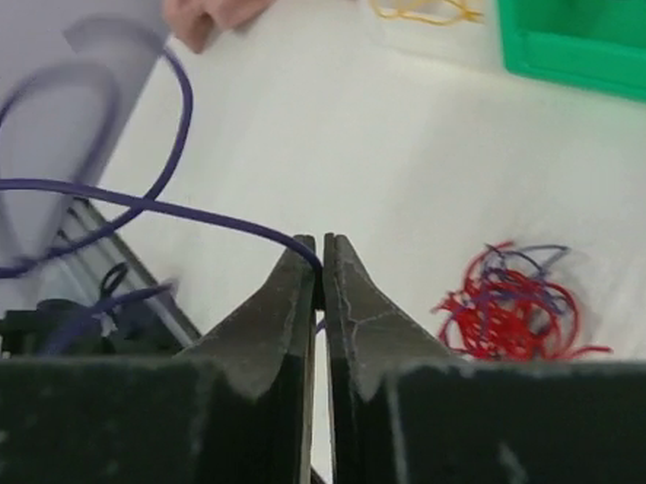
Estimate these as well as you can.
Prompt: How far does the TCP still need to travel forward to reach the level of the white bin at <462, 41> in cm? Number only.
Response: 22.6

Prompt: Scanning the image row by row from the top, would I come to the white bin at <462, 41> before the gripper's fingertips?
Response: yes

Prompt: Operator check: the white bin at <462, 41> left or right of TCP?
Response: right

